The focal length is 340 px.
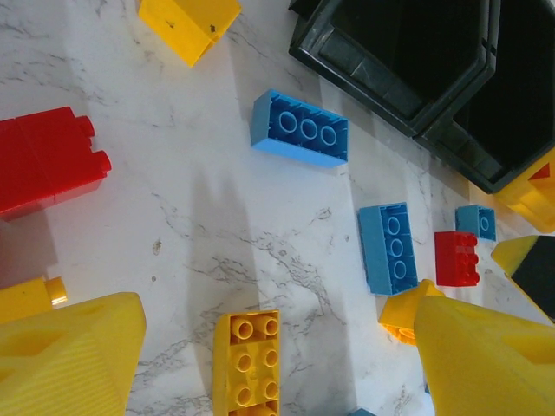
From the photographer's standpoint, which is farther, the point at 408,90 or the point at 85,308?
the point at 408,90

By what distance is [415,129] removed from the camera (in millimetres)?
256

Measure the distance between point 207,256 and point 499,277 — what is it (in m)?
0.329

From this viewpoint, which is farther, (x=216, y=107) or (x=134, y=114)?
(x=216, y=107)

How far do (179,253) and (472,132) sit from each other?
321 mm

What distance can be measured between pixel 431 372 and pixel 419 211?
23.3 centimetres

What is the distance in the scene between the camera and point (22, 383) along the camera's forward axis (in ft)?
0.177

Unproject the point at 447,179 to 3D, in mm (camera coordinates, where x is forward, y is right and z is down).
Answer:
(329, 166, -26)

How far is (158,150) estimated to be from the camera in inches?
7.21

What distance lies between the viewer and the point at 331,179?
0.248 meters

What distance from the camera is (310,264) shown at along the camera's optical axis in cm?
22.8

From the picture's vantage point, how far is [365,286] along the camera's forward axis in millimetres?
253

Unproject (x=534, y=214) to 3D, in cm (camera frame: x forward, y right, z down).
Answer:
(35.0, 26.9, 0.8)

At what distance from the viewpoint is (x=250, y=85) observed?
0.219 m

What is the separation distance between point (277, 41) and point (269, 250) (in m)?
0.145

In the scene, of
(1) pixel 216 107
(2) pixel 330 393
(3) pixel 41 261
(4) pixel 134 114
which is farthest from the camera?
(2) pixel 330 393

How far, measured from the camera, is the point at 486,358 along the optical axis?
6.3 cm

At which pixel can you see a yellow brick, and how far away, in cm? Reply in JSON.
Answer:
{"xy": [245, 360], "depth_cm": 17.4}
